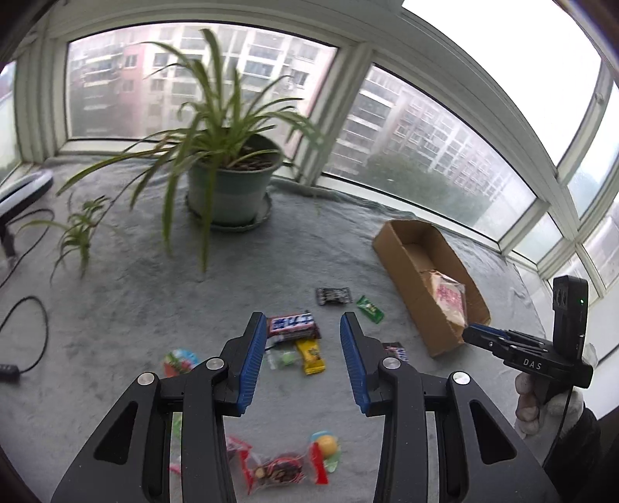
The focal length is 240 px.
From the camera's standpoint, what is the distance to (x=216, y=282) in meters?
0.294

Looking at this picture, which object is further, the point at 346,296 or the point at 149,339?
the point at 346,296

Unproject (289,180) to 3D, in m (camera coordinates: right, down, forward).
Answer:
(-0.033, -0.158, 0.475)

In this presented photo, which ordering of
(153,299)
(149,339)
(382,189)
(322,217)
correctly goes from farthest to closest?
(382,189) > (322,217) > (153,299) > (149,339)

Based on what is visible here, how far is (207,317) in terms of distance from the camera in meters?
0.261

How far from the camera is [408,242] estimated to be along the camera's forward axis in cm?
49.7

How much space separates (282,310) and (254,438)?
0.165m

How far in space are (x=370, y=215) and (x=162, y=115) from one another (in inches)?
20.59

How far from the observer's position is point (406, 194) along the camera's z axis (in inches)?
23.29

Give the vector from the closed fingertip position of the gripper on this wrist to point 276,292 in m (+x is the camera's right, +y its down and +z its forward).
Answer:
(-0.039, 0.013, 0.186)

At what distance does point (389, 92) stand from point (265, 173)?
0.330m

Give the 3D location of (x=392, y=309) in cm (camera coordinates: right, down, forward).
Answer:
(14.4, 8.6, 36.6)

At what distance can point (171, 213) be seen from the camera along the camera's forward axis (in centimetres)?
21.8

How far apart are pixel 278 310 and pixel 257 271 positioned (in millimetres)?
64

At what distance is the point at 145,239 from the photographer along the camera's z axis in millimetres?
292

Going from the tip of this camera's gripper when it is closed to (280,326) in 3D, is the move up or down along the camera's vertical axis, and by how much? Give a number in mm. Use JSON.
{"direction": "down", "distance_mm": 46}

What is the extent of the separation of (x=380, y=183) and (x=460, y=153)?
0.245 meters

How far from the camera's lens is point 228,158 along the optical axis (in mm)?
290

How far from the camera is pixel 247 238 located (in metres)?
0.360

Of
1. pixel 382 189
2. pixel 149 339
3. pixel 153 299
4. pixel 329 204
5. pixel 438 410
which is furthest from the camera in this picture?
pixel 382 189

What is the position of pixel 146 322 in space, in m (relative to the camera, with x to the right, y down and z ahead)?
(-0.185, 0.077, 0.225)

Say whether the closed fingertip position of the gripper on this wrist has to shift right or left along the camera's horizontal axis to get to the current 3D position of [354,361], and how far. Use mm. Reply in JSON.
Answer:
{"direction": "right", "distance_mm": 20}

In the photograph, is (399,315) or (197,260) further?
(399,315)

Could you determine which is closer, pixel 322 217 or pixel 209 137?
pixel 209 137

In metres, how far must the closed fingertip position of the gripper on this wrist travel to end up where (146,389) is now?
0.091

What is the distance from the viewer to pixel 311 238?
0.409m
